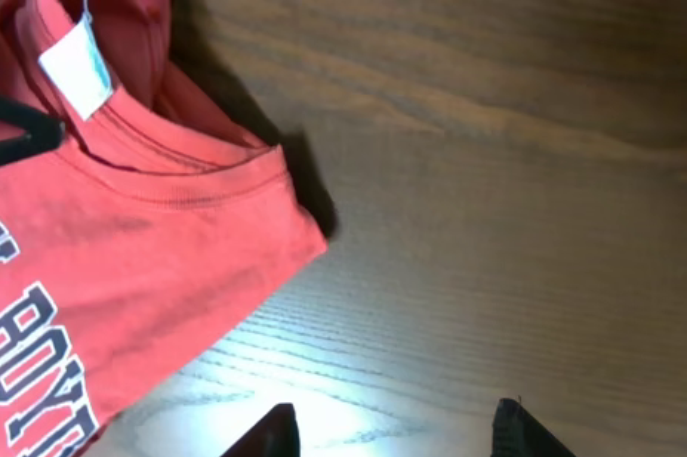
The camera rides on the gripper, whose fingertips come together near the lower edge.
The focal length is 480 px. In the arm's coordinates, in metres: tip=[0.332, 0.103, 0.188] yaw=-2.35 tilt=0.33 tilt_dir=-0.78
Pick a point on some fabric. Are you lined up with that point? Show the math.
Fabric: at (108, 249)
Where the gripper would land: (393, 290)
Gap right in the image ~ -0.160 m
Gap up in the image ~ 0.025 m
Image right, in the arm's axes = (cos(yaw), sin(yaw)) = (cos(-2.35), sin(-2.35)) = (-0.703, -0.711)
Image up, in the arm's axes = (-sin(yaw), cos(yaw)) = (0.711, -0.703)
Move = gap right * image right + gap up * image up = -0.160 * (-0.703, -0.711) + 0.025 * (0.711, -0.703) = (0.130, 0.096) m
Target = tip + move = (0.332, 0.103) + (0.130, 0.096) = (0.462, 0.199) m
Distance to move = sqrt(0.130**2 + 0.096**2) = 0.162 m
Lined up (within 0.02 m)? 0.162 >= 0.02, so no
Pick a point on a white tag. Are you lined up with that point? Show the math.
White tag: at (73, 59)
Where the gripper would land: (393, 290)
Gap right in the image ~ -0.156 m
Gap up in the image ~ 0.120 m
Image right, in the arm's axes = (cos(yaw), sin(yaw)) = (cos(-2.35), sin(-2.35)) = (-0.703, -0.711)
Image up, in the arm's axes = (-sin(yaw), cos(yaw)) = (0.711, -0.703)
Move = gap right * image right + gap up * image up = -0.156 * (-0.703, -0.711) + 0.120 * (0.711, -0.703) = (0.195, 0.027) m
Target = tip + move = (0.332, 0.103) + (0.195, 0.027) = (0.527, 0.130) m
Distance to move = sqrt(0.195**2 + 0.027**2) = 0.197 m
Lined up (within 0.02 m)? 0.197 >= 0.02, so no
